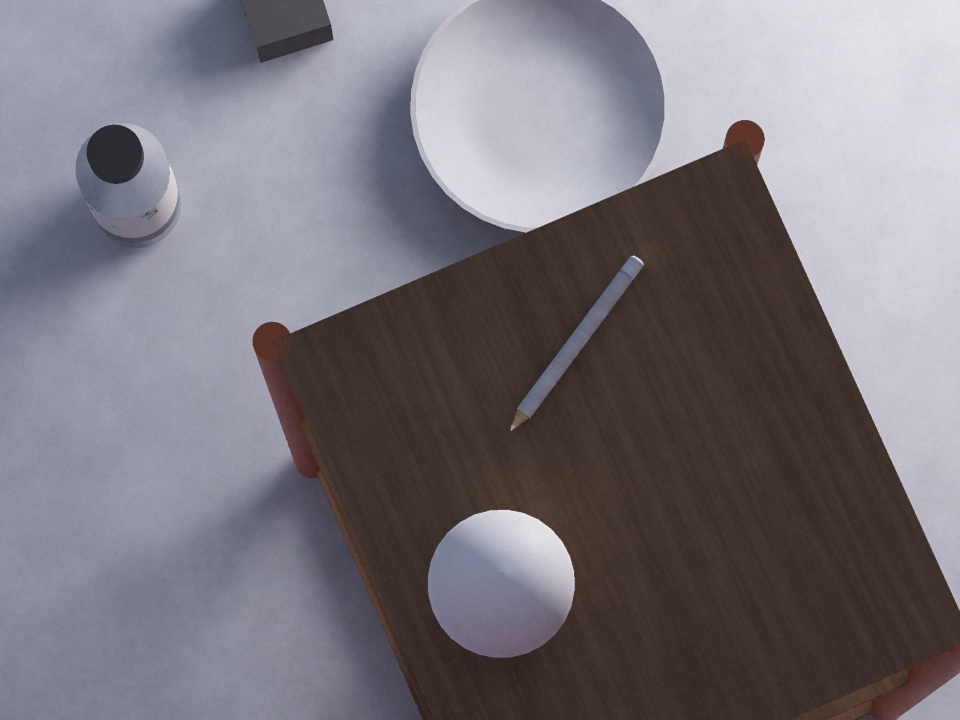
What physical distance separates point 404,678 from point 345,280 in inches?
9.06

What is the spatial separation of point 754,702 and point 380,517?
0.192 m

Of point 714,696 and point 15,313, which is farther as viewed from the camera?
point 15,313

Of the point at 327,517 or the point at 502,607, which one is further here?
the point at 327,517

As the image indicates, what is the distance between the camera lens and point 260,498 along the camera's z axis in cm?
229.0

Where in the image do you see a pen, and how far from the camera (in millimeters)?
[577, 340], 1874 millimeters

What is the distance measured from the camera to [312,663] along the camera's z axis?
7.465 ft

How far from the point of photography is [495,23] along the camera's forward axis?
231.9 centimetres

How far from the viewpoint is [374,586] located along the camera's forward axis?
2.065 meters

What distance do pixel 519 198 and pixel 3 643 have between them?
386 millimetres

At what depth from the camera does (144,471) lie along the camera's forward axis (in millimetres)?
2293

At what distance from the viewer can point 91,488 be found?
2292 mm

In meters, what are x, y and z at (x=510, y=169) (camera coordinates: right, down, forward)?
(0.017, -0.109, 2.316)

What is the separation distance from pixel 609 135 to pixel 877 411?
0.722ft

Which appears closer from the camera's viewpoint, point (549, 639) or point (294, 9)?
point (549, 639)

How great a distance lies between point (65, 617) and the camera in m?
2.280

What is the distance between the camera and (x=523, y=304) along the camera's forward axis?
6.183 ft

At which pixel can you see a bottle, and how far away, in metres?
(128, 185), 2.195 metres

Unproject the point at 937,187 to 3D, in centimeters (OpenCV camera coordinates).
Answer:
(26.2, -9.9, 231.8)
